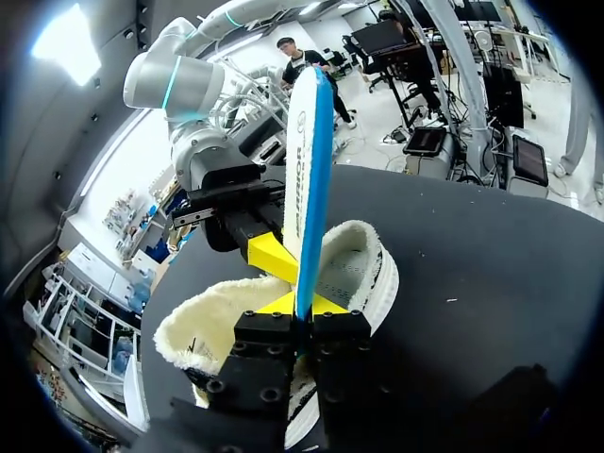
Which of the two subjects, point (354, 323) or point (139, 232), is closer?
point (354, 323)

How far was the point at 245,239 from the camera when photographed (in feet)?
0.456

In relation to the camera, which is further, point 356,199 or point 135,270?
point 135,270

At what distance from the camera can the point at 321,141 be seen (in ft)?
0.223

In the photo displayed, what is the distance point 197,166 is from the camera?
189mm

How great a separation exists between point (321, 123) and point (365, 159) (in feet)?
5.716

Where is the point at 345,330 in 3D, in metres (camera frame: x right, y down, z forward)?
(0.017, 0.045, 0.073)

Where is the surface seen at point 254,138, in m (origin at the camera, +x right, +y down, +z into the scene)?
(-0.320, -0.542, 1.183)

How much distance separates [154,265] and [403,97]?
4616 millimetres

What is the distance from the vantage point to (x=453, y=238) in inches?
5.64

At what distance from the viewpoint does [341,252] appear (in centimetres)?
18.3

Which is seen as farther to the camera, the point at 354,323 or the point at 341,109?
the point at 341,109

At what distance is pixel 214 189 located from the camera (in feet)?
0.569

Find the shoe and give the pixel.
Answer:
[373,269]

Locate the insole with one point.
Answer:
[310,169]

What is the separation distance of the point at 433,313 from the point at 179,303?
17.88 inches

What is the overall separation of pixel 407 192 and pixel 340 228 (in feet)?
0.339

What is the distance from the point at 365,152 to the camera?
1.710m

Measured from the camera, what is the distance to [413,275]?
149mm
